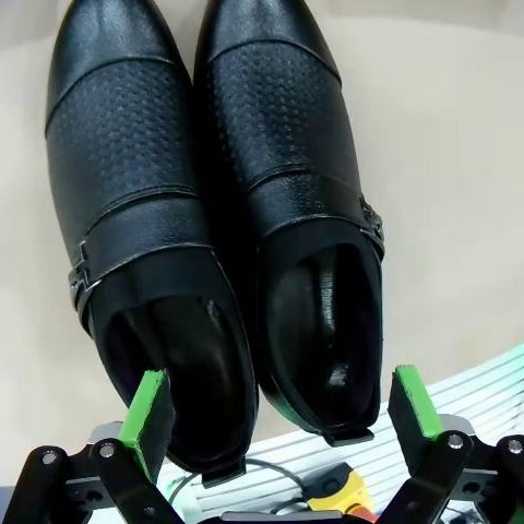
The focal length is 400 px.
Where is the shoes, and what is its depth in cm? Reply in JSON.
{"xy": [285, 187], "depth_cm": 16.0}
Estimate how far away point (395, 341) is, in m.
0.303
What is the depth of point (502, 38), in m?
0.259
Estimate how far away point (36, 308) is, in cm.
21.8
